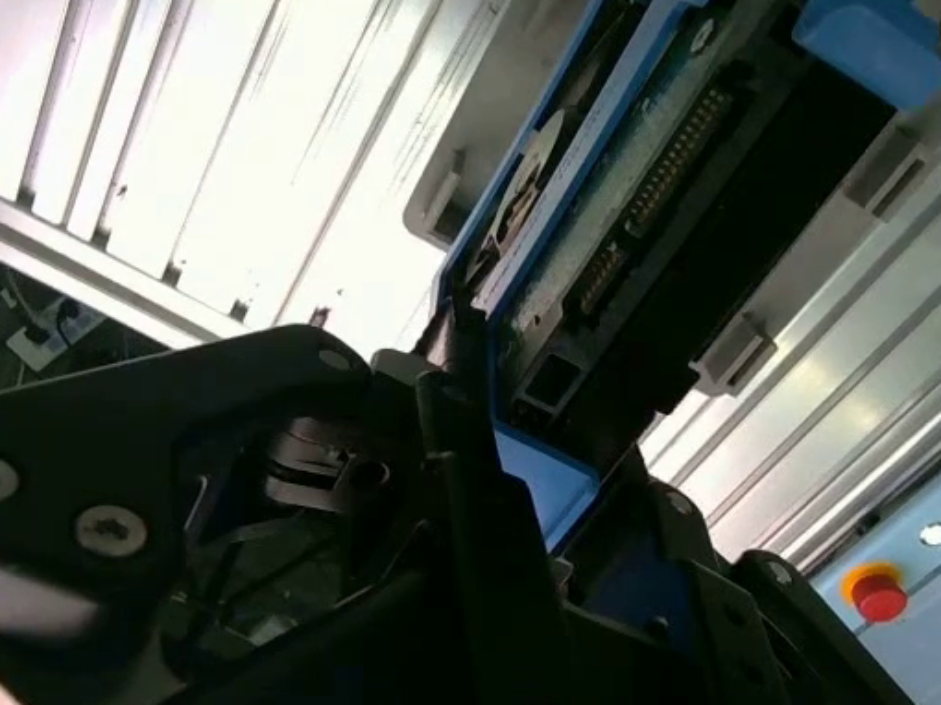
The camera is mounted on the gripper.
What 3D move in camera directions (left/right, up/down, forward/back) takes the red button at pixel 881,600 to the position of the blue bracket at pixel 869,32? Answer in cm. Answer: 19.5 left, 15.5 up, 35.0 back
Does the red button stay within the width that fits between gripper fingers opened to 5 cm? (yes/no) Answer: yes
